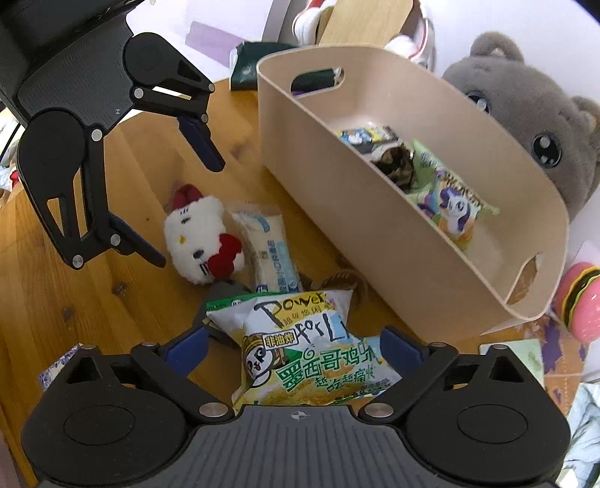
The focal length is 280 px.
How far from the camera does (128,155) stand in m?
0.284

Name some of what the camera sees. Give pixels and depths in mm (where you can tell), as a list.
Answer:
- yellow-green chip bag (311, 353): 136 mm
- grey bear plush (532, 116)

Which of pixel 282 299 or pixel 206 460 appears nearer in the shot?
pixel 206 460

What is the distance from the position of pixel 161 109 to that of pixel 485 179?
12.78 inches

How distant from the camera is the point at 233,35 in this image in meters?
0.464

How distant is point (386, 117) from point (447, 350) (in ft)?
1.095

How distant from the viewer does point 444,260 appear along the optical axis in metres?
0.143

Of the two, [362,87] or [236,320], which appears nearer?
[236,320]

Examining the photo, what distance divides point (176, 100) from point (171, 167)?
138 mm

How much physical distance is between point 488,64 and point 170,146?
41.2 cm

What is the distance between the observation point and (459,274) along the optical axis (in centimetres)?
13.9

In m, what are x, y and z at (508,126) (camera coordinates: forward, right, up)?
(0.234, 0.254, 0.166)

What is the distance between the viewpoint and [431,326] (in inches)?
7.76

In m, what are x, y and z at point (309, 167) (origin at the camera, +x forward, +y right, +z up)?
(0.205, 0.010, 0.074)

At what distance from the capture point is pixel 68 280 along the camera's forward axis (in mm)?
211

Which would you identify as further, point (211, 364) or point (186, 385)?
point (211, 364)

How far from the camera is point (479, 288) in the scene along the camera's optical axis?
0.132 metres

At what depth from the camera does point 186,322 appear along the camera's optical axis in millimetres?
215
